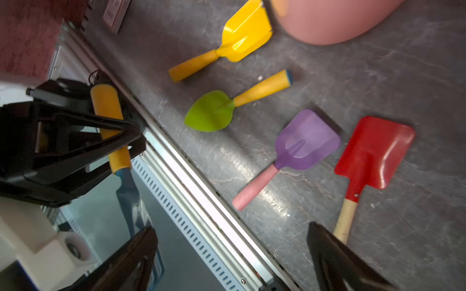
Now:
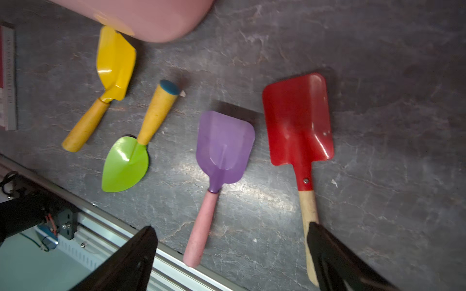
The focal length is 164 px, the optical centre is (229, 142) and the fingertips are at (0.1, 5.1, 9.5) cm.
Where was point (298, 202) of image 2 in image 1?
[339, 206]
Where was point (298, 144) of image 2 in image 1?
[362, 168]
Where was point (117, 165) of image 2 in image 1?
[203, 110]
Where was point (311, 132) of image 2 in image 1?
[378, 165]
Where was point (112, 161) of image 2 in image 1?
[200, 104]
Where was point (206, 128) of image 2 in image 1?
[298, 121]
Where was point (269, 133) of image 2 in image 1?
[346, 150]
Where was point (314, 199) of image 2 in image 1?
[355, 209]
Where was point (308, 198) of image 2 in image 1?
[352, 207]
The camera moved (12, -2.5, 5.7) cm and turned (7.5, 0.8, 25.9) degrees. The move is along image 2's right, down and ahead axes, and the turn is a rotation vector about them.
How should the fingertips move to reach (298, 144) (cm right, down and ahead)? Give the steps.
Match in image 1: (362, 168)
Lens distortion: small
Corrected for the turn = (362, 168) rotated by (-7.5, -0.8, -25.9) degrees = (362, 129)
Parallax in x = 362 - 298 = 64 px
Pixels from centre = 362 - 229 = 133 px
Depth = (focal length * move right - pixels from centre * move ahead) / parallax = (164 * 12 - 133 * 5.7) / 64 = (1968 - 758.1) / 64 = 1209.9 / 64 = 18.9 cm
Right of the camera = (x - centre x) * depth / focal length = (298 - 229) * 18.9 / 164 = 8.0 cm
Down from the camera = (y - centre y) * depth / focal length = (144 - 142) * 18.9 / 164 = 0.2 cm
From the fingertips = (right, down, depth) - fingertips = (8.0, 0.2, 18.9) - (0.1, 5.1, 9.5) = (7.9, -4.9, 9.4) cm
Would the fingertips close on that exact spot? no
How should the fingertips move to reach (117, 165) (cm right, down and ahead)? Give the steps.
Match in image 1: (203, 110)
Lens distortion: small
Corrected for the turn = (203, 110) rotated by (-7.5, -0.8, -25.9) degrees = (195, 146)
Parallax in x = 195 - 117 = 78 px
Pixels from centre = 195 - 229 = -34 px
Depth = (focal length * move right - pixels from centre * move ahead) / parallax = (164 * 12 - (-34) * 5.7) / 78 = (1968 - (-193.8)) / 78 = 2161.8 / 78 = 27.7 cm
Right of the camera ≈ -19.0 cm
Down from the camera ≈ 3.7 cm
From the fingertips = (right, down, depth) - fingertips = (-19.0, 3.7, 27.7) - (0.1, 5.1, 9.5) = (-19.1, -1.4, 18.2) cm
Would the fingertips close on that exact spot? no
